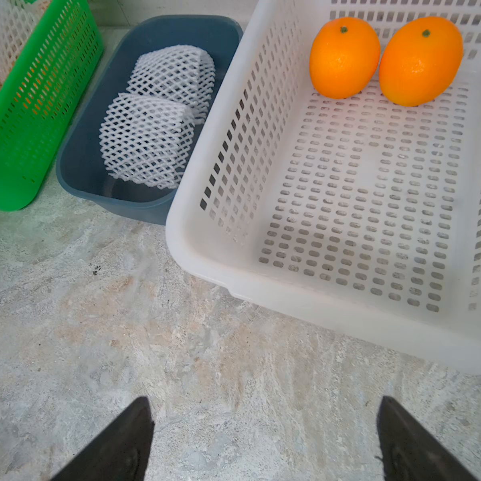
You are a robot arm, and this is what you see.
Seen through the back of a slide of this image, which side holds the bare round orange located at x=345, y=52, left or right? left
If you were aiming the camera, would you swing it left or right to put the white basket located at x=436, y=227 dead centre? right
